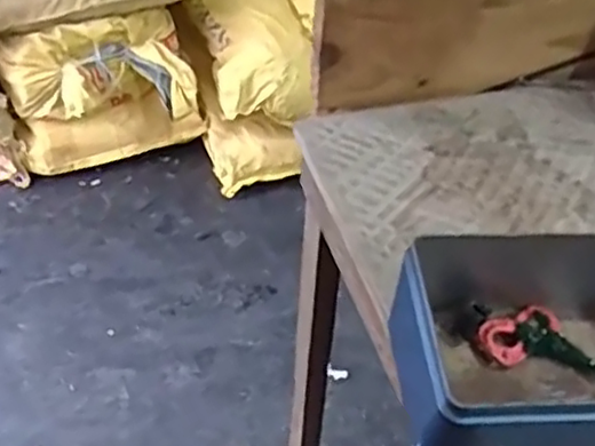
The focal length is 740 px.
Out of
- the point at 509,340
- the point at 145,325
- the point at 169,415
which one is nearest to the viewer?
the point at 509,340

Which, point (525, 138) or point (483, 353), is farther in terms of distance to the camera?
point (525, 138)

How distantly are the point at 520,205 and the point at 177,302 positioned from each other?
3.549ft

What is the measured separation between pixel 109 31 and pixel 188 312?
61.4cm

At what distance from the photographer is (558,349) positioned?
1.216 ft

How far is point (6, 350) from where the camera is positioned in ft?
4.607

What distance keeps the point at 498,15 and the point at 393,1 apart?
3.03 inches

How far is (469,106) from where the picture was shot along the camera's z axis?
52.7cm

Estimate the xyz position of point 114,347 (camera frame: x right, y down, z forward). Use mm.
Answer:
(-344, 234, 1386)

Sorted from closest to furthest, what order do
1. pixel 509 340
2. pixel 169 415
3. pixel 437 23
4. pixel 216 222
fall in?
pixel 509 340 < pixel 437 23 < pixel 169 415 < pixel 216 222

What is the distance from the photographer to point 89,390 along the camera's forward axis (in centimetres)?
131.9

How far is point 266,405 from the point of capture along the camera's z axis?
1.287 meters

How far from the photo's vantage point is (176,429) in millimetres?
1247

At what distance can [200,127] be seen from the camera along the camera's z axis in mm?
1745

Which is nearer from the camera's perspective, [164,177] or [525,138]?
[525,138]

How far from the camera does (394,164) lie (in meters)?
0.479

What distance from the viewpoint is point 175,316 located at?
143.9 cm

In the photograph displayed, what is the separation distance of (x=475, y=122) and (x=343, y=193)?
0.123 meters

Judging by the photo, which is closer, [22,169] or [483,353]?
[483,353]

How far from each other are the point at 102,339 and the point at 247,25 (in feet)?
2.339

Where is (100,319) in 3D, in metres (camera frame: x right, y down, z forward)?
(-0.387, 0.189, 1.438)

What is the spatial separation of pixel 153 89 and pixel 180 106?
164mm

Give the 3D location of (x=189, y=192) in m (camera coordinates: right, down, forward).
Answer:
(-0.247, -0.069, 1.692)
